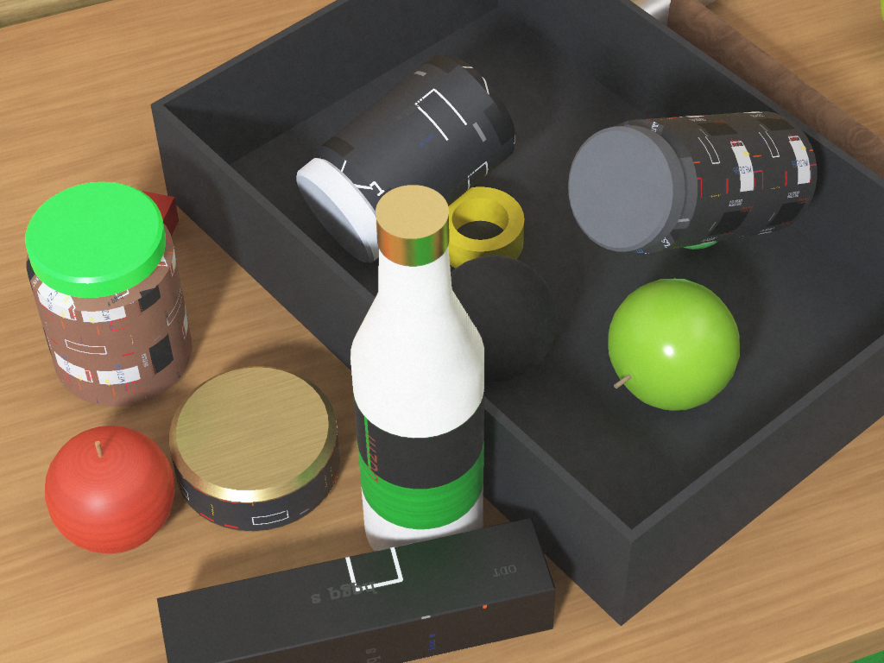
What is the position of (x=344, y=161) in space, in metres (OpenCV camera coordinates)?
(-0.053, -0.091, 0.975)

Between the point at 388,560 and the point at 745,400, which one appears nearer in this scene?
the point at 388,560

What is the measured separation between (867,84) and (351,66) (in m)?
0.317

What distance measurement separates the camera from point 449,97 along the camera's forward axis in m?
0.984

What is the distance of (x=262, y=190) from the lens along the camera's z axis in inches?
41.84

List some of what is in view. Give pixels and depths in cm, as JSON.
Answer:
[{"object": "ball", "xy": [507, 312], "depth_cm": 92.4}]

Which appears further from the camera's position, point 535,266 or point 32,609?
point 535,266

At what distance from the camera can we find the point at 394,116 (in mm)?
983

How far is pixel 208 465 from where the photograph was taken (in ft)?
2.954

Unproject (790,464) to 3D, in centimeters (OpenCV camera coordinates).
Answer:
(17.4, 6.6, 90.4)

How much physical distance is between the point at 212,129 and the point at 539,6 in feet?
0.737

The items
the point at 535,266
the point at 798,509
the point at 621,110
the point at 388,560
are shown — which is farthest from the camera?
the point at 621,110

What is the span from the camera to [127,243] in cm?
90.1

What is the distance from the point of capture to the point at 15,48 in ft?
3.765

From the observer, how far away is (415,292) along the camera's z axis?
29.77 inches

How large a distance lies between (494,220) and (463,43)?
15.4 centimetres

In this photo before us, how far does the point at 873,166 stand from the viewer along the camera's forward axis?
104.5 cm

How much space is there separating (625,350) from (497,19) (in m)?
0.317
